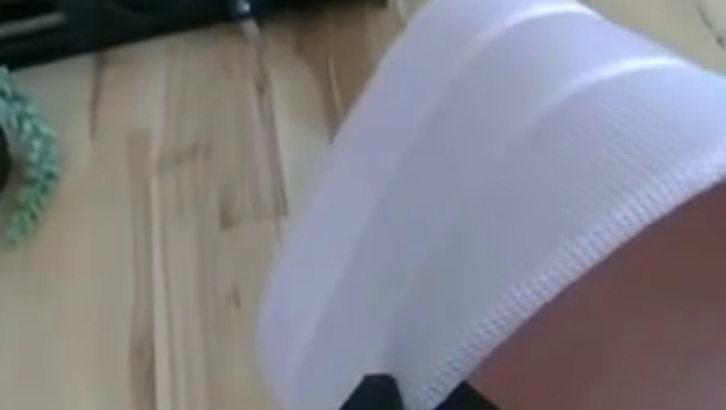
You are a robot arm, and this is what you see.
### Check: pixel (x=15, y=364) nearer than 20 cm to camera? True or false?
false

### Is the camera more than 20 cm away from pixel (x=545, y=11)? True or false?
false

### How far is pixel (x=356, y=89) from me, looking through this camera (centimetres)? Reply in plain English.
In this image, the depth of pixel (x=356, y=89) is roughly 54.7 cm.

